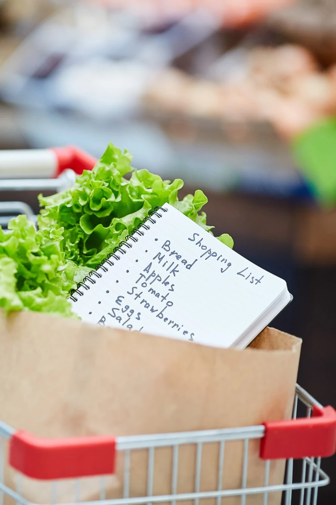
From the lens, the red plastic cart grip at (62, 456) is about 76.7 cm away.
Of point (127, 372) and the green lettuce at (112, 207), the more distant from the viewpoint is the green lettuce at (112, 207).
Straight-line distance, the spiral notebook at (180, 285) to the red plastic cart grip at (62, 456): 20.8 cm.
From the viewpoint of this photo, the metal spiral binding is 92.1 cm away.
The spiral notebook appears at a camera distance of 88.8 cm.
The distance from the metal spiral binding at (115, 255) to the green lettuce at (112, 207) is 9.6 cm.
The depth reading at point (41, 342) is 80.2 cm.
